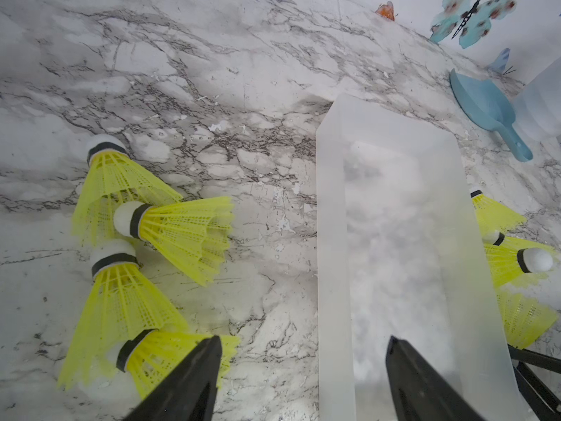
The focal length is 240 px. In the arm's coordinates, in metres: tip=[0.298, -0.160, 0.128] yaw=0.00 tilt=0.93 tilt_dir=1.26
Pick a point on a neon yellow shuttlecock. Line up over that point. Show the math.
Neon yellow shuttlecock: at (117, 181)
Where the gripper would land: (249, 334)
Error right in the picture ≈ -0.101 m
Error up in the picture ≈ 0.088 m
Picture right, in the arm's axes = (cos(yaw), sin(yaw)) = (cos(0.00), sin(0.00)) = (1.000, 0.000)
Picture up, in the arm's axes = (-sin(yaw), cos(yaw)) = (0.000, 1.000)
Move = error right * picture right + error up * picture up = -0.101 * (1.000, 0.000) + 0.088 * (0.000, 1.000) = (-0.101, 0.088) m
Target = tip + move = (0.298, -0.160) + (-0.101, 0.088) = (0.197, -0.072) m
Length of the move = sqrt((-0.101)^2 + 0.088^2) = 0.134 m
Lined up before moving (within 0.02 m)? 0.134 >= 0.02, so no
